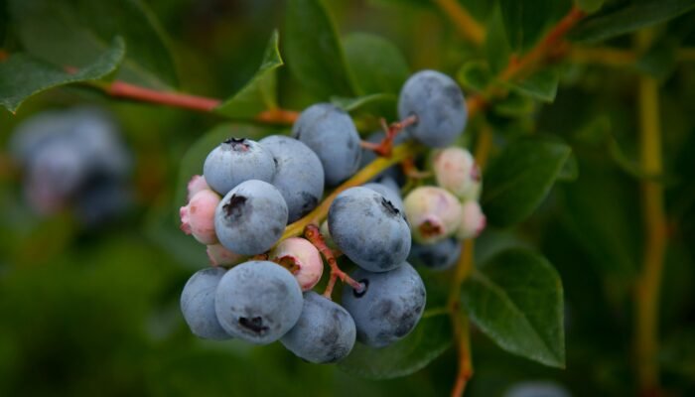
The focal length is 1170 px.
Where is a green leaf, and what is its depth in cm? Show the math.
Location: (402, 351)
Edges: (347, 372), (450, 331)
Span in pixels = √((450 - 347)² + (372 - 331)²) = 111 px
True span ≈ 2.2 cm
Distance = focal length × true span / span in pixels = 1170 × 2.2 / 111 = 23.2 cm
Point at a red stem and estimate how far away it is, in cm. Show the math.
Location: (331, 261)
Edges: (308, 224), (357, 291)
Span in pixels = √((357 - 308)² + (291 - 224)²) = 83 px
True span ≈ 1.4 cm
Distance = focal length × true span / span in pixels = 1170 × 1.4 / 83 = 19.7 cm
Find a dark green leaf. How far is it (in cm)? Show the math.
Location: (519, 305)
Edges: (489, 261), (561, 367)
Span in pixels = √((561 - 489)² + (367 - 261)²) = 128 px
True span ≈ 2.5 cm
Distance = focal length × true span / span in pixels = 1170 × 2.5 / 128 = 22.9 cm
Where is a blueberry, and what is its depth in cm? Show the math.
Location: (296, 174)
Edges: (280, 135), (309, 211)
Span in pixels = √((309 - 280)² + (211 - 135)²) = 81 px
True span ≈ 1.4 cm
Distance = focal length × true span / span in pixels = 1170 × 1.4 / 81 = 20.2 cm
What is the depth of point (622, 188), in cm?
29.9
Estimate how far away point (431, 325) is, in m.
0.24
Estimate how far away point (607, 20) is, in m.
0.23
